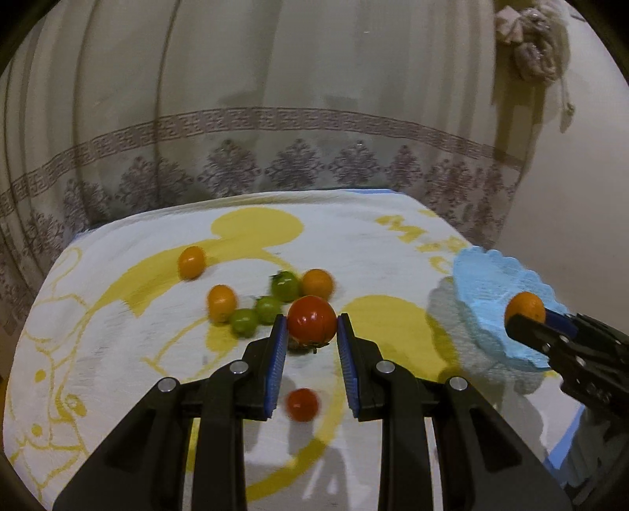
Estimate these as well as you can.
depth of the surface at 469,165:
558 millimetres.
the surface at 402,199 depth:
520 millimetres.
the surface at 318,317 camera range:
117 millimetres.
